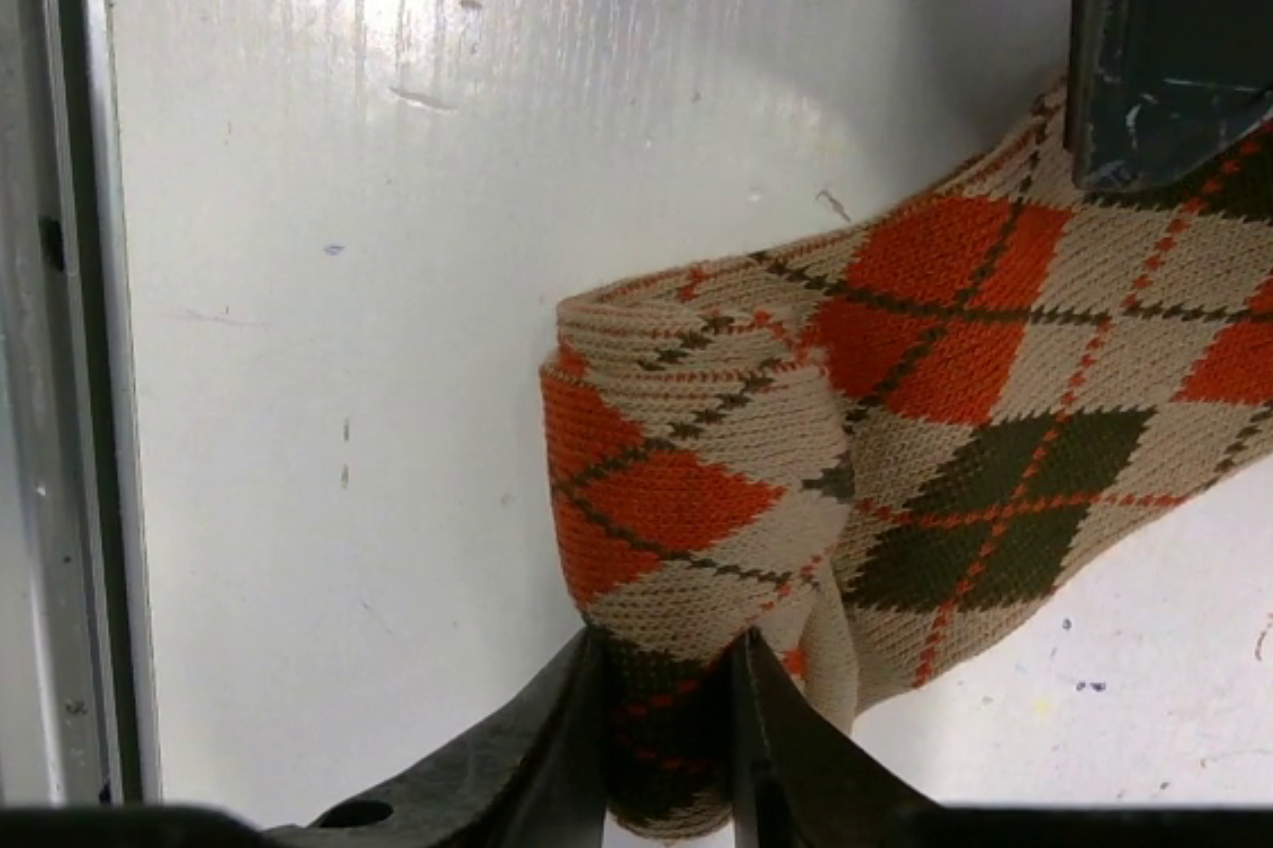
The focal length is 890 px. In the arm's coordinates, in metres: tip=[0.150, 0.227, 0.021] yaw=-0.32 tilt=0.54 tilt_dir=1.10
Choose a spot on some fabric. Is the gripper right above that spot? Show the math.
Fabric: at (887, 518)
Going straight down, the gripper lands at: (669, 646)
Gap right in the picture ≈ 0.036 m
Gap up in the picture ≈ 0.020 m
Picture right, in the arm's axes = (cos(yaw), sin(yaw)) = (cos(-0.32), sin(-0.32)) = (0.949, -0.315)
Picture up, in the arm's axes = (-sin(yaw), cos(yaw)) = (0.315, 0.949)
Move = gap right * picture right + gap up * picture up = 0.036 * (0.949, -0.315) + 0.020 * (0.315, 0.949) = (0.040, 0.008) m
New position = tip + move = (0.150, 0.227) + (0.040, 0.008) = (0.190, 0.235) m
Length of the move = sqrt(0.040^2 + 0.008^2) = 0.041 m
Lined up (within 0.02 m)? 0.041 >= 0.02, so no
